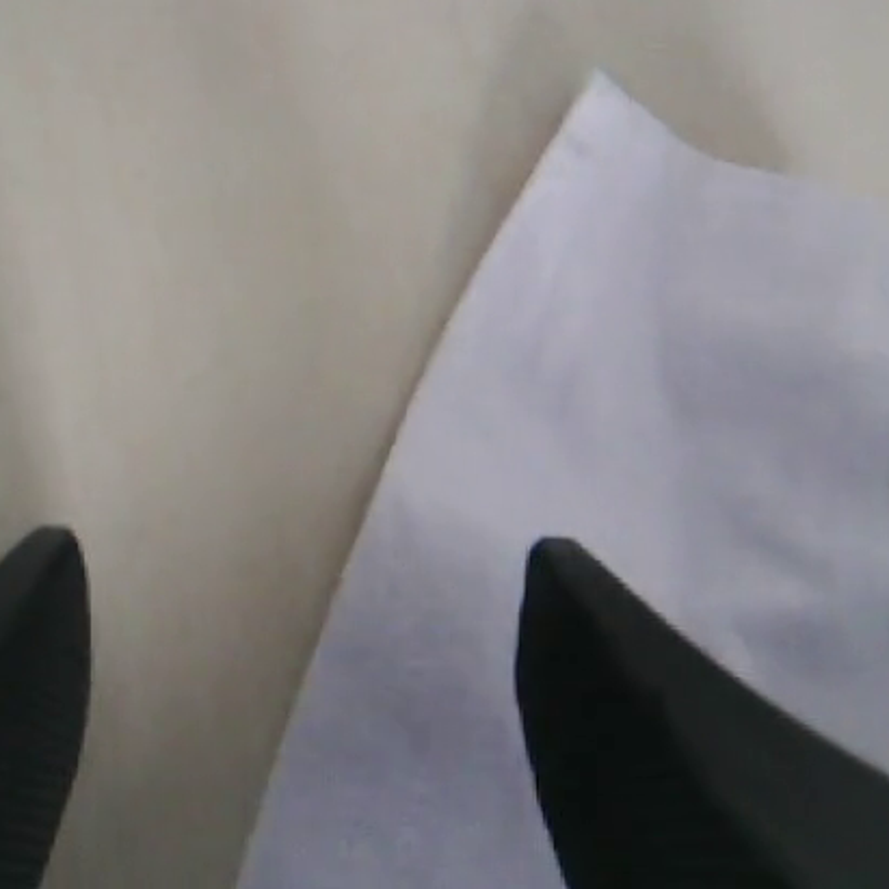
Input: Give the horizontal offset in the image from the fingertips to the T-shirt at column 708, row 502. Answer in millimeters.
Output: Right: 61 mm.
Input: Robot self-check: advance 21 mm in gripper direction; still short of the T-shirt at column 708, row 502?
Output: Yes.
